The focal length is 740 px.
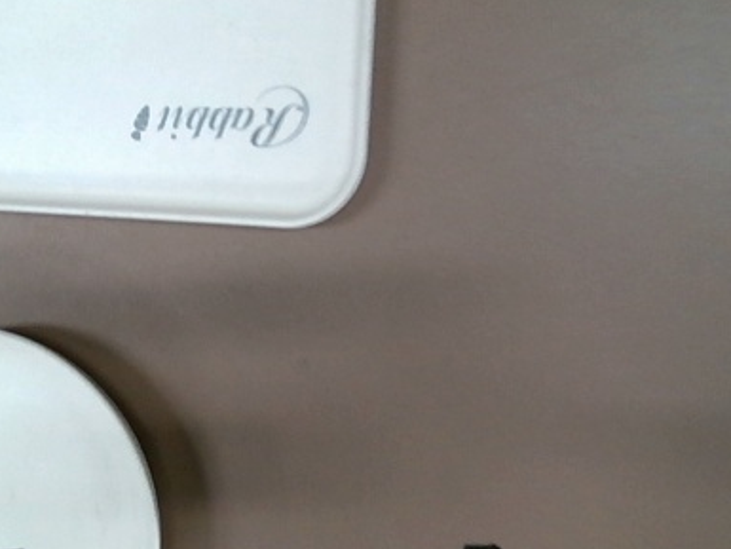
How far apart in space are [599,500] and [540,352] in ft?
0.219

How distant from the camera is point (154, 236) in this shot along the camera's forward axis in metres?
0.342

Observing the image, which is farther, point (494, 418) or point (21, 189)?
point (21, 189)

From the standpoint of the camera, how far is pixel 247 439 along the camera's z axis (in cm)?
34.2

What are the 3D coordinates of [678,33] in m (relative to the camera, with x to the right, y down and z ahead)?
(0.118, -0.092, 0.293)

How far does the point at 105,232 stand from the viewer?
34.7 centimetres

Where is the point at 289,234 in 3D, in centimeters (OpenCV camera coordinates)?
(-3.5, -1.8, 32.9)

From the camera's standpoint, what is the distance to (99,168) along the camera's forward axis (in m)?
0.340

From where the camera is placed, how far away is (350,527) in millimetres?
336

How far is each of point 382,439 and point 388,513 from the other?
1.36 inches

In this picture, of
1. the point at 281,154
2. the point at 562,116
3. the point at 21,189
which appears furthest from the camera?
the point at 21,189

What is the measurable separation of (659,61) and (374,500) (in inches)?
8.54

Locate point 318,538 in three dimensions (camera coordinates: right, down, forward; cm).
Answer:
(-2.2, 12.4, 34.0)

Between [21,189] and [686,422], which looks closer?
[686,422]

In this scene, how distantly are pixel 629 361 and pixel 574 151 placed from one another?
0.288 ft

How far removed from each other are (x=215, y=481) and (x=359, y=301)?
0.376 feet

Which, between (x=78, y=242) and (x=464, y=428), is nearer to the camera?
(x=464, y=428)

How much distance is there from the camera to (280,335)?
334 millimetres

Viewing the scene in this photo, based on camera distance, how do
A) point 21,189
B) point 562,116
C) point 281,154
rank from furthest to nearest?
point 21,189 > point 281,154 > point 562,116

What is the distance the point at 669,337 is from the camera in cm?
30.3

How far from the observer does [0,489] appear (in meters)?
0.370

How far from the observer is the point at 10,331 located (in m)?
0.363
